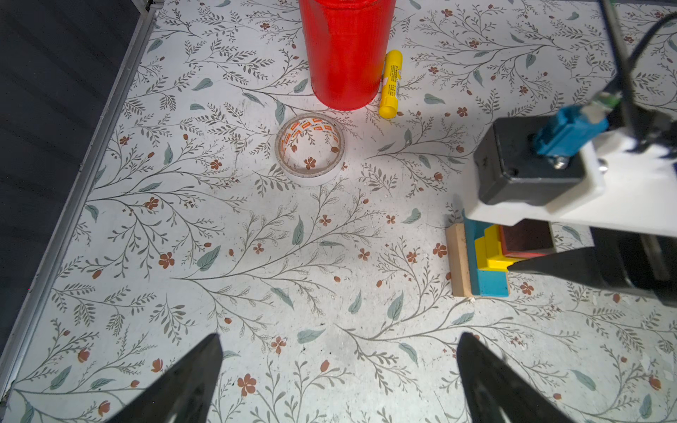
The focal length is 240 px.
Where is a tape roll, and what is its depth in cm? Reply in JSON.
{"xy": [309, 141], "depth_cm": 33.6}
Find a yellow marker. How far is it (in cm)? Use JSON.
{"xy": [393, 57], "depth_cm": 34.9}
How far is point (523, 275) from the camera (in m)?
0.28
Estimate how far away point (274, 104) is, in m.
0.35
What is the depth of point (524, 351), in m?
0.26
